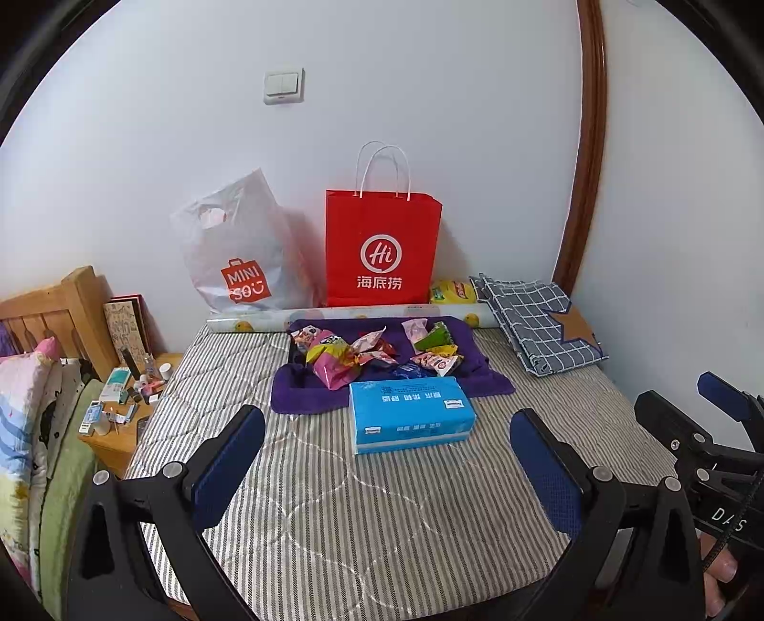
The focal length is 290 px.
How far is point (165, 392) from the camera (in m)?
0.394
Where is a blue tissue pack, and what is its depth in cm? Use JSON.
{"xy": [411, 413], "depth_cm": 35.1}
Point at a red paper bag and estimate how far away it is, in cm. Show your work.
Position in the image: (382, 249)
Edges: (325, 225), (439, 225)
Size in the image = 439 - 325 = 114 px
Actual size ≈ 22.8 cm
Depth = focal length × actual size / size in the image = 290 × 22.8 / 114 = 58.0 cm
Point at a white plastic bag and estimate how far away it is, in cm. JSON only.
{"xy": [239, 249], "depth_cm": 49.4}
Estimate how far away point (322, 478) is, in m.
0.317
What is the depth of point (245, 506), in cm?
26.3
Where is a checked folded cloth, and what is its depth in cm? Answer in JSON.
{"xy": [540, 325], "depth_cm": 62.4}
